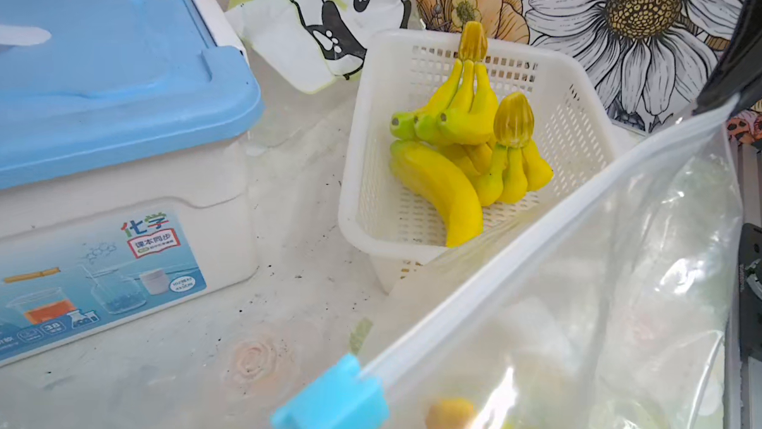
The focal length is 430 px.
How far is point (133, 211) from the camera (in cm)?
28.4
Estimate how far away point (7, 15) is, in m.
0.29
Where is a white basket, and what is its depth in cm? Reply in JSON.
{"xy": [392, 226], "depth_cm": 46.7}
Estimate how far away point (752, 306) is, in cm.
46.1
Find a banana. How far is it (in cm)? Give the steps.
Position in the image: (422, 166)
Opposite edges: (424, 197), (461, 170)
Span in the image = sqrt((461 - 424)^2 + (197 - 170)^2) = 46 px
Physical span: about 4.8 cm
Distance from the camera = focal length * physical span / span in the image = 430 * 4.8 / 46 = 44.9 cm
